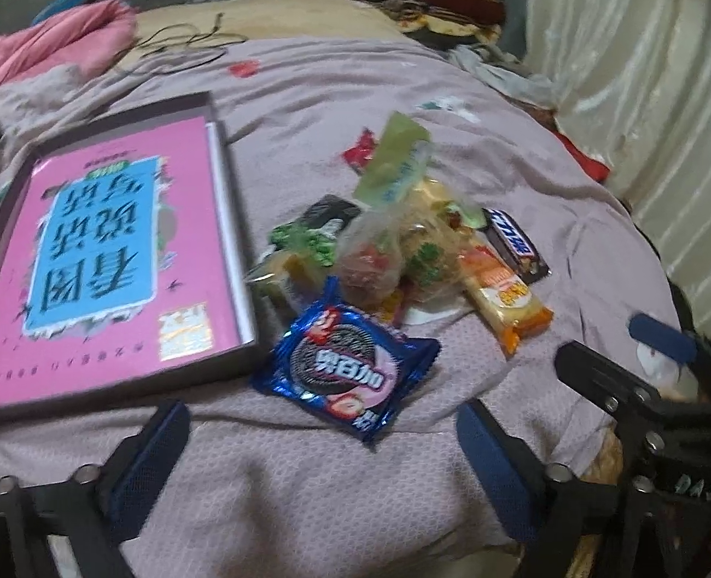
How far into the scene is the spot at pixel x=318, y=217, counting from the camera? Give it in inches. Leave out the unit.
8.3
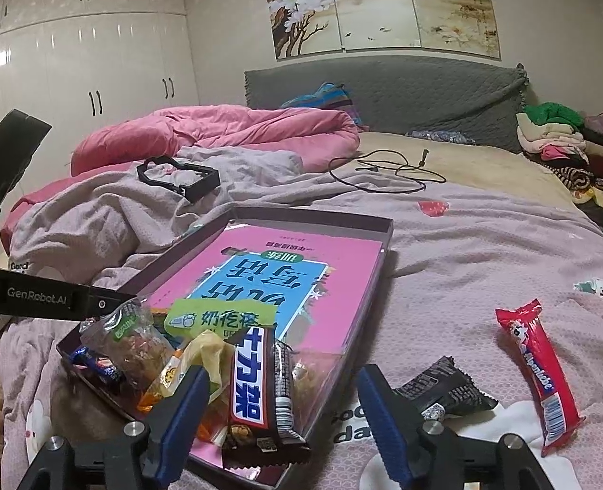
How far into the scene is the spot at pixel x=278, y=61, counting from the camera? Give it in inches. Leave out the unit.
87.0
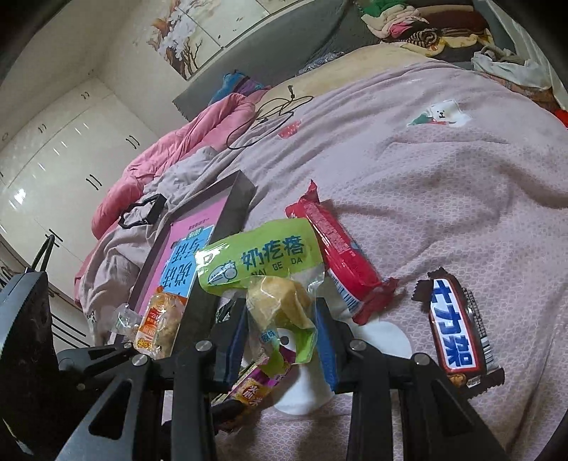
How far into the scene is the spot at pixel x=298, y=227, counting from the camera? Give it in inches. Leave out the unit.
5.3
